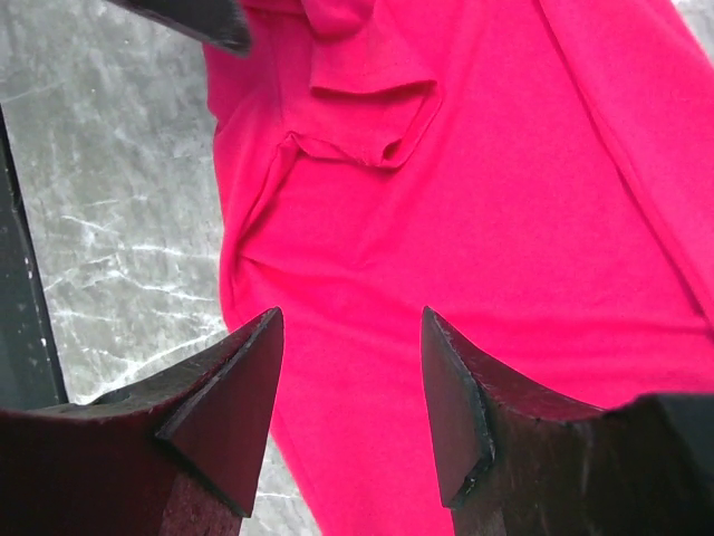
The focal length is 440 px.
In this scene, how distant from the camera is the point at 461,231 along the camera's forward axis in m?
0.274

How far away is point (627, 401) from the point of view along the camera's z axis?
254mm

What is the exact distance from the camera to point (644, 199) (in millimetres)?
254

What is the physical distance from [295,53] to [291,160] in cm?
7.4

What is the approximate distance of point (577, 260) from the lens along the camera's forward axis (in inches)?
10.31

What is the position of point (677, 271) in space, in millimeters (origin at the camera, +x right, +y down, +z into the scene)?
(181, 4, 252)

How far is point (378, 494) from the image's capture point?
0.911 ft

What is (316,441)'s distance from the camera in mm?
284

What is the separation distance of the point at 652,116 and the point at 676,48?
0.135ft

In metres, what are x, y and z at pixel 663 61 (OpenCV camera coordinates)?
(0.175, -0.120, 0.255)

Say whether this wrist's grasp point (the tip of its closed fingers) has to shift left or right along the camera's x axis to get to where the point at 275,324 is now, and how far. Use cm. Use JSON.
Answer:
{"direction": "left", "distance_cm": 2.3}

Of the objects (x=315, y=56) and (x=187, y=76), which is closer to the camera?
(x=315, y=56)

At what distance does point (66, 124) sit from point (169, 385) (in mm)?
340

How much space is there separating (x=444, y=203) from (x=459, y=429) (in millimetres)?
205

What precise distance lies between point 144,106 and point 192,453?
31.8 cm

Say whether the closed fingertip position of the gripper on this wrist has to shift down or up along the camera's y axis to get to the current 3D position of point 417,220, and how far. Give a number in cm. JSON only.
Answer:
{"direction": "up", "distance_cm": 4.7}

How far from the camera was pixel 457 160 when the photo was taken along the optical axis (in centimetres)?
27.6

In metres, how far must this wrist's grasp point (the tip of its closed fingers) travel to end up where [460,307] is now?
0.137

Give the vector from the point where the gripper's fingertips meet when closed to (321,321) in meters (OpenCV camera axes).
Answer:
(-0.023, 0.017, 0.129)

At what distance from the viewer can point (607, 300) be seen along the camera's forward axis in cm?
25.7

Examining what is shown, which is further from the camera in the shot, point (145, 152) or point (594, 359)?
point (145, 152)

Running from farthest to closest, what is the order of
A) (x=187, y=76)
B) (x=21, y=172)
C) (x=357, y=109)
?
(x=21, y=172)
(x=187, y=76)
(x=357, y=109)

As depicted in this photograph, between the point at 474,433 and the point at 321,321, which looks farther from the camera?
the point at 321,321

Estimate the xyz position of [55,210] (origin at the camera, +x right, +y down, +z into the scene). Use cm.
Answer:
(-23.6, -4.2, 33.0)

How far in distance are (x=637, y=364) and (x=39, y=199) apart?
430 millimetres

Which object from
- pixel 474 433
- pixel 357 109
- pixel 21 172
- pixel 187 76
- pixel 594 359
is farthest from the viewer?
pixel 21 172

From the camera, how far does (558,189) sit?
0.872 feet
